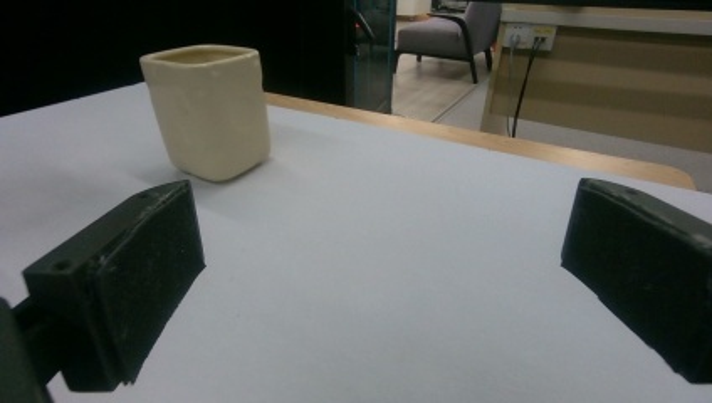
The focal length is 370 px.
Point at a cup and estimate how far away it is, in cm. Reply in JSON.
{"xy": [204, 78], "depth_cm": 28.8}
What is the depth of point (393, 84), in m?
3.161
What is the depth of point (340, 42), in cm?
153.7
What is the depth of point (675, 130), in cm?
123.7
